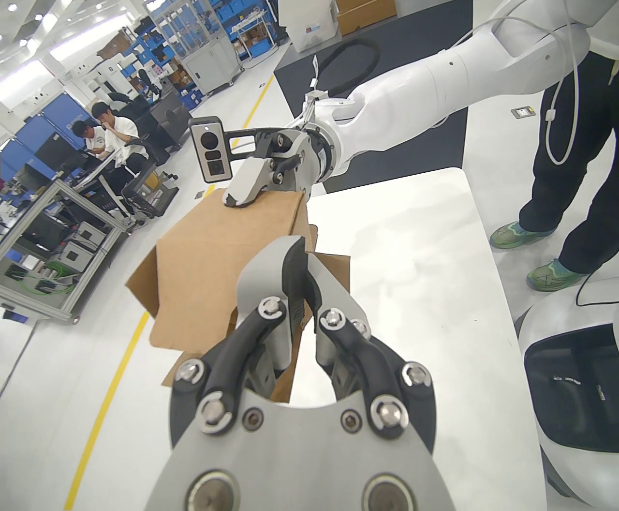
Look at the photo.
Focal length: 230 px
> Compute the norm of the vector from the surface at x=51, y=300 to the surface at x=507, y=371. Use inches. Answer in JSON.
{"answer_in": 131.5}
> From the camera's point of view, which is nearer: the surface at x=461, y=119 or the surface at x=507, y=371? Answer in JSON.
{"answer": "surface at x=507, y=371"}
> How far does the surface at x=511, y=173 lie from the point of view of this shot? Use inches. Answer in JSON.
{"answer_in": 49.3}
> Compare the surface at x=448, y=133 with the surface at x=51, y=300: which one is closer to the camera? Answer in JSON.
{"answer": "surface at x=448, y=133"}
